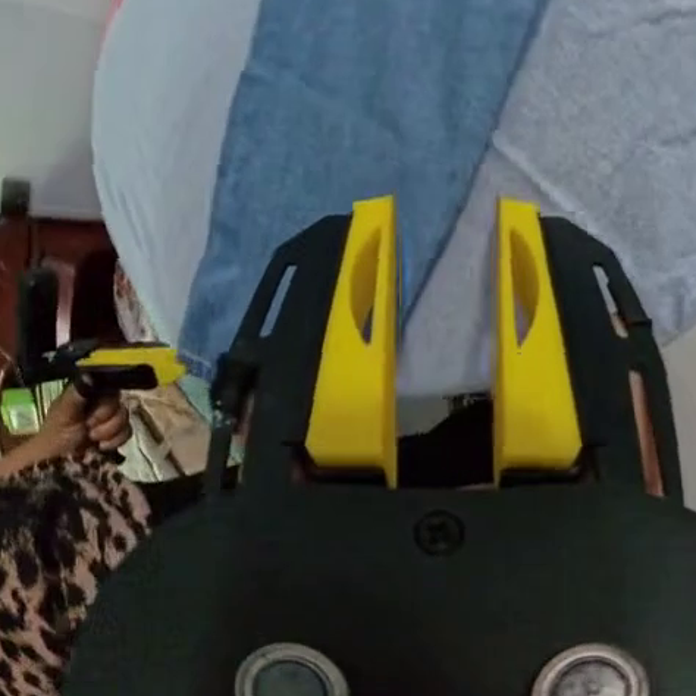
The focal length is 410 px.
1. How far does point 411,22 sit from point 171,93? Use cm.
I'd say 44.0 cm.
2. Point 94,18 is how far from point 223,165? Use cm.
About 121.1 cm apart.
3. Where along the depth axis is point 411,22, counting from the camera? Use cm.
23.2 cm or so.
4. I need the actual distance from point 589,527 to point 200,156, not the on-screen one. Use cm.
They're about 54.0 cm apart.
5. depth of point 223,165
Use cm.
41.5 cm or so.
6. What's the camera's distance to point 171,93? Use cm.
That's 51.1 cm.
